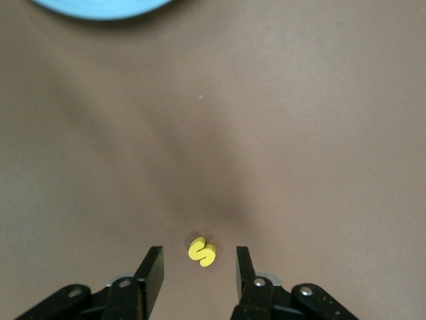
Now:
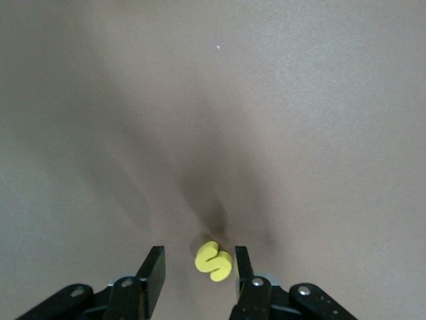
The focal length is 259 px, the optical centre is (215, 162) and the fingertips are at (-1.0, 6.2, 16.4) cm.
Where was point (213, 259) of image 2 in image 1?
[201, 250]
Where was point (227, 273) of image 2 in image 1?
[212, 260]
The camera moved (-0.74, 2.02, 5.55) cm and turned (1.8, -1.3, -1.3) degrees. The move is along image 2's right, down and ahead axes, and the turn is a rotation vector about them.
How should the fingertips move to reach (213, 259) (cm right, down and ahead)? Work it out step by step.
Same point in image 1: (201, 250)
Lens distortion: small
Corrected for the turn = (201, 250) rotated by (-1.8, 1.3, 1.3) degrees = (205, 259)
Shift in x = 205 - 213 = -8 px, too small to triangulate
Depth ≈ 17.0 cm
Right of the camera = (x - centre x) × depth / focal length = (213 - 215) × 17.0 / 259 = -0.1 cm
Down from the camera = (y - centre y) × depth / focal length = (259 - 162) × 17.0 / 259 = 6.4 cm
From the fingertips = (right, down, depth) - fingertips = (-0.1, 6.4, 17.0) - (-1.0, 6.2, 16.4) = (0.9, 0.2, 0.6) cm
Between the fingers? maybe
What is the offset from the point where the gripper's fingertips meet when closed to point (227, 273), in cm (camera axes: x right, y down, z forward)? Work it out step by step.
Same point in image 1: (212, 260)
Lens distortion: small
Corrected for the turn = (212, 260) rotated by (-1.8, 1.3, 1.3) degrees = (216, 269)
Shift in x = 216 - 227 = -11 px
Pixels from centre = 216 - 215 = 1 px
Depth = (focal length × move right - pixels from centre × move ahead) / shift = (259 × (-0.74) - 1 × 5.55) / (-11) = (-191.66 - 5.55) / (-11) = -197.21 / (-11) = 17.9 cm
Right of the camera = (x - centre x) × depth / focal length = (227 - 215) × 17.9 / 259 = 0.8 cm
Down from the camera = (y - centre y) × depth / focal length = (273 - 162) × 17.9 / 259 = 7.7 cm
From the fingertips = (right, down, depth) - fingertips = (0.8, 7.7, 17.9) - (-1.0, 6.2, 16.4) = (1.8, 1.5, 1.5) cm
Between the fingers? maybe
